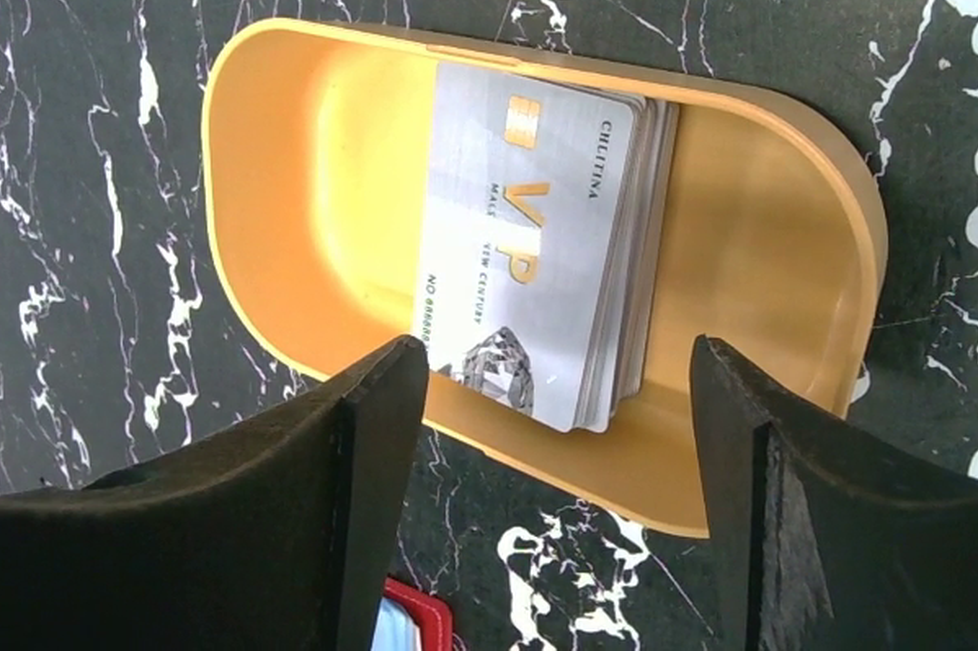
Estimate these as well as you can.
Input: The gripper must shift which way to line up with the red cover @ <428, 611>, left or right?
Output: Left.
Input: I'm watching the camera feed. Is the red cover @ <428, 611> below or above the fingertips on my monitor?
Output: Below.
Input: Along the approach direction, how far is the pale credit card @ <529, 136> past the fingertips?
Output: Roughly 0.046 metres.
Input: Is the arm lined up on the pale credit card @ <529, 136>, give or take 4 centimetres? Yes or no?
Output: Yes.
